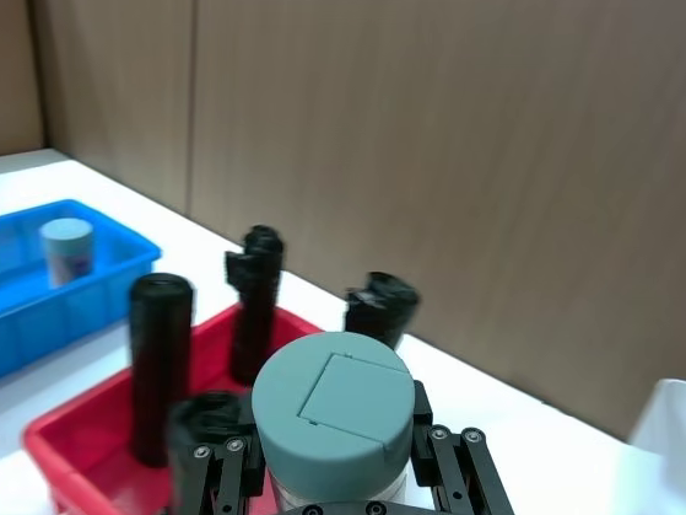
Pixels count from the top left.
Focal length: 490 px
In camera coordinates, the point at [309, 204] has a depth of 62.6 centimetres.
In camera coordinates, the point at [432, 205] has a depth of 53.6 centimetres.
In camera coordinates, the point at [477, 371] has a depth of 57.3 centimetres.
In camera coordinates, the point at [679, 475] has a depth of 45.2 centimetres.
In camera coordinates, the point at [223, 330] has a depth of 45.9 centimetres.
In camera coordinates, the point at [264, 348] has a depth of 46.1 centimetres.
